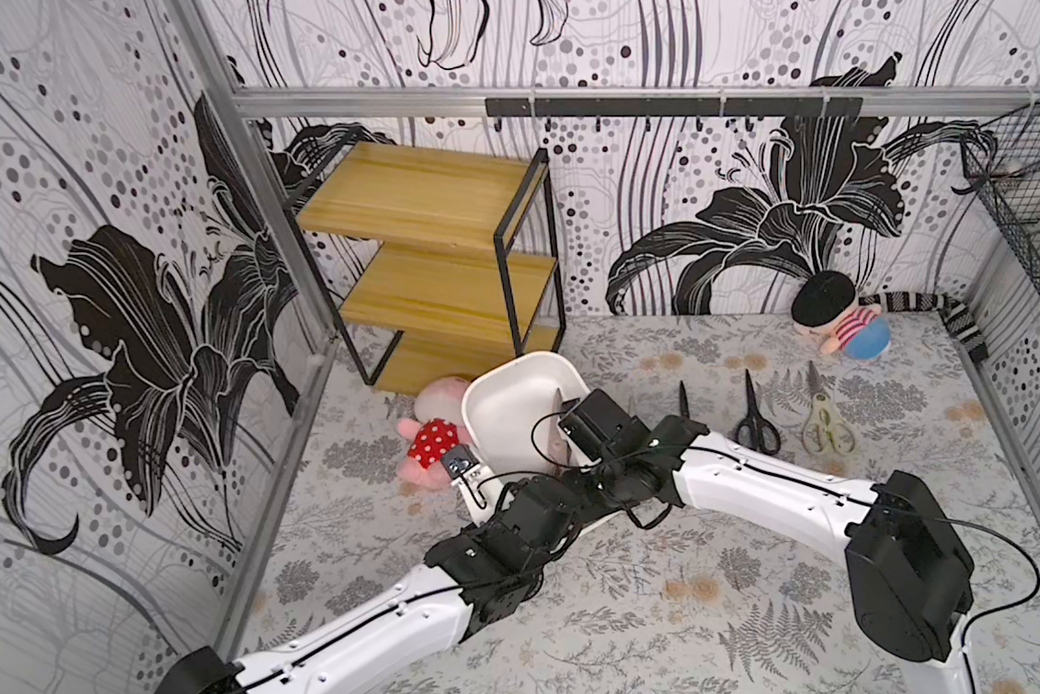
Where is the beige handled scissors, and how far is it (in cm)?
(821, 431), 106.7 cm
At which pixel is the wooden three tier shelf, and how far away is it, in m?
(427, 266), 1.068 m
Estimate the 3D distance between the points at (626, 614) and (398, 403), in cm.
51.8
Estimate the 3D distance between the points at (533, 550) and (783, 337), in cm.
71.9
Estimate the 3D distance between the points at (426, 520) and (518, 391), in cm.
23.9
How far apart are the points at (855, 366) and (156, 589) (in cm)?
107.5
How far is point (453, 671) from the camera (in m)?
0.85
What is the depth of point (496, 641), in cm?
87.0
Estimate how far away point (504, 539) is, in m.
0.65
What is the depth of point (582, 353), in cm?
118.6
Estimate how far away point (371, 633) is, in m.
0.51
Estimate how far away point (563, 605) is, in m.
0.90
